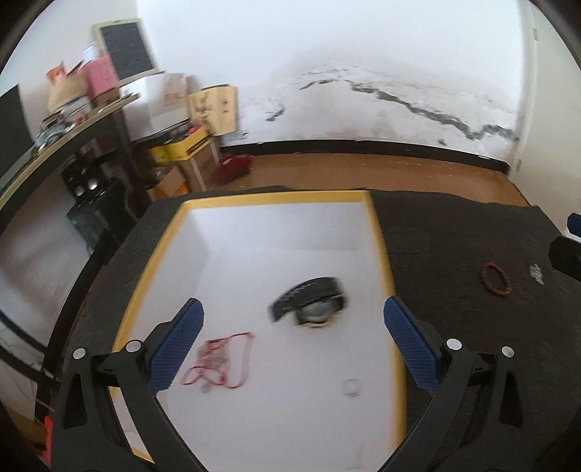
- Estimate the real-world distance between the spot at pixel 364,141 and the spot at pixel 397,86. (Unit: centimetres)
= 47.1
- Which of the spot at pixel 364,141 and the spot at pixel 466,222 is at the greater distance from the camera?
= spot at pixel 364,141
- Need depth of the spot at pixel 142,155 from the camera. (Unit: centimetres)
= 107.3
